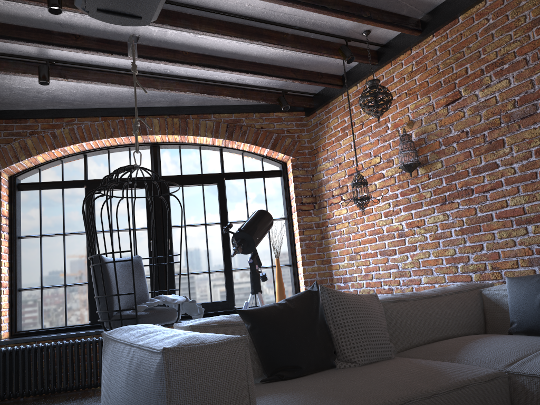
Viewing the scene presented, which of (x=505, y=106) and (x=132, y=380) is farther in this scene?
(x=505, y=106)

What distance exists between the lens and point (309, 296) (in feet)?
7.25

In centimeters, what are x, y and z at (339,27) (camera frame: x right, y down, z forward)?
(55, -141, 369)

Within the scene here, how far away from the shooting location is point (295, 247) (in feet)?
16.8

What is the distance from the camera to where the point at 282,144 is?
16.6ft

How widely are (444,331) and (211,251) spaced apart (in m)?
40.3

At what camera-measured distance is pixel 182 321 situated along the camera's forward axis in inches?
179

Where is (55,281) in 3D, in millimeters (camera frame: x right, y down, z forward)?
(-17662, 6246, 38531)

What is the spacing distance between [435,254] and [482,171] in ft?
2.45

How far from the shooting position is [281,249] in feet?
140

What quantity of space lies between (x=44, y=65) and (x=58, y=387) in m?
2.70

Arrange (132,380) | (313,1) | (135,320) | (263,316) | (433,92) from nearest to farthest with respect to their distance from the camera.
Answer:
(132,380) → (263,316) → (135,320) → (313,1) → (433,92)

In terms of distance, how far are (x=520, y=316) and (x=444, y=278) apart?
1.11 m

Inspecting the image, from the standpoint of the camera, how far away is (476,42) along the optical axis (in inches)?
129

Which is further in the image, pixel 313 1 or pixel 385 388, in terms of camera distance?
pixel 313 1

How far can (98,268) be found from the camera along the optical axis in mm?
3116

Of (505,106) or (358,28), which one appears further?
(358,28)

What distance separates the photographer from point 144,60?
3.66 metres

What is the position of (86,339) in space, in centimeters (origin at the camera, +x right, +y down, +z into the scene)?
(-173, 126, 441)

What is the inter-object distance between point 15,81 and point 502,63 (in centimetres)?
388

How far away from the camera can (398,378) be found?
1774mm

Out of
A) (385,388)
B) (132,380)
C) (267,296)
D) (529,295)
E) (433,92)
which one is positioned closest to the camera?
(132,380)

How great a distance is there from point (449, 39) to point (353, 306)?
237 cm
